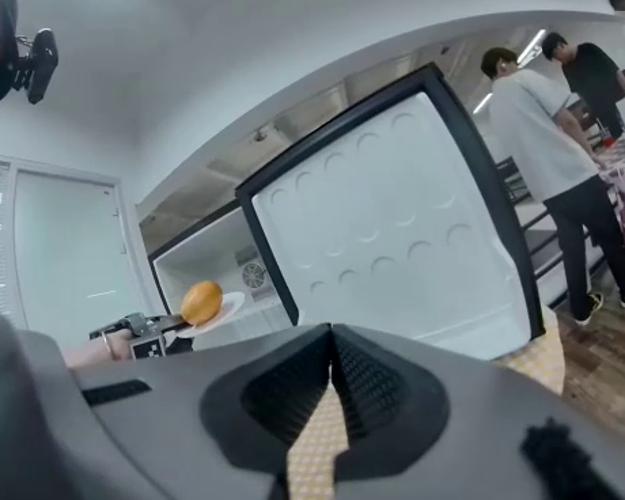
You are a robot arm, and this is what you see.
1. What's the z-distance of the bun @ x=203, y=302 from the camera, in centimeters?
33.9 cm
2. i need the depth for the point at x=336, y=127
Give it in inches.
10.5 in
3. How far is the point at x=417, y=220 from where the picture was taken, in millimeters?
251 mm
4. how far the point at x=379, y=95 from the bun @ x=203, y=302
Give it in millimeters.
428 mm
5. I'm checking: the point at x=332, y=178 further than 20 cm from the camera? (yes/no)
Yes
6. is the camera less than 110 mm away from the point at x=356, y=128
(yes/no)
No
